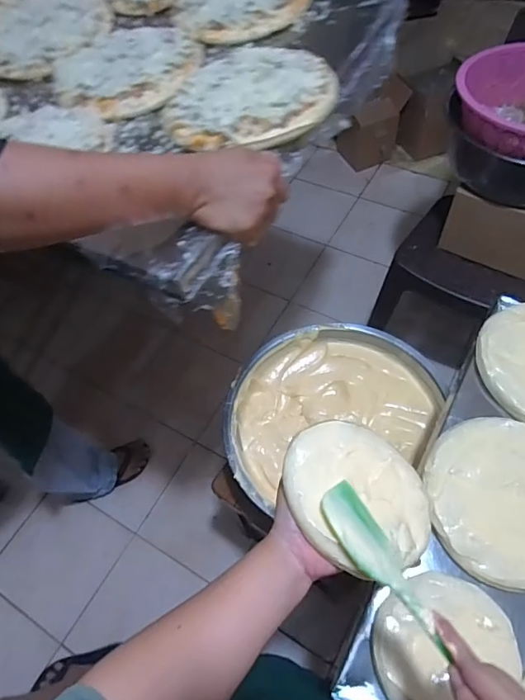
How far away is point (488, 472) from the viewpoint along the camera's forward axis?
0.576 metres

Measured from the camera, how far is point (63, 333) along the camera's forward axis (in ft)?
5.553

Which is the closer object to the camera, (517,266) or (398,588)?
(398,588)

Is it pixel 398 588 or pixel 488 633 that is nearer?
pixel 398 588

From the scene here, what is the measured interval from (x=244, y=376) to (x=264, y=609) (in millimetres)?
514

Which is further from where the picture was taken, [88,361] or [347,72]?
[88,361]

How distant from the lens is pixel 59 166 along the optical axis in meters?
0.369

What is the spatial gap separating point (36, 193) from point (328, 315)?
1.192 meters

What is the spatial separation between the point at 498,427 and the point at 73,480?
3.083 feet

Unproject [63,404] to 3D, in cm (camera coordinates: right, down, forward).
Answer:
(-64.9, 17.7, 152.1)

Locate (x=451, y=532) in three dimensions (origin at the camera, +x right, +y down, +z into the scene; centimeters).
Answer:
(22.3, 21.5, 54.8)

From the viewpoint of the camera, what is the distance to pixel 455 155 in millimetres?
1033

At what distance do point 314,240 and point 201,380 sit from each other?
2.224ft

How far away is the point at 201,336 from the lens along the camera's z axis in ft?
5.410

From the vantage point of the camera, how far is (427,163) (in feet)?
6.300

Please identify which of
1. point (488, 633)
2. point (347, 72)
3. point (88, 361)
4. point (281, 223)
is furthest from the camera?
point (281, 223)

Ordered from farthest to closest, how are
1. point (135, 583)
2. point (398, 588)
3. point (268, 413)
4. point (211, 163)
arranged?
point (135, 583) > point (268, 413) > point (211, 163) > point (398, 588)

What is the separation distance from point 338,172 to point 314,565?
6.300 ft

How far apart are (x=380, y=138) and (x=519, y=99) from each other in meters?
0.893

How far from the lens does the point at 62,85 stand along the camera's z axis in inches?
24.30

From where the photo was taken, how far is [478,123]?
91.0 cm

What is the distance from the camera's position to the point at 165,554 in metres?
1.296

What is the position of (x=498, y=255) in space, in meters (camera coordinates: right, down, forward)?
(0.542, -0.216, 1.065)
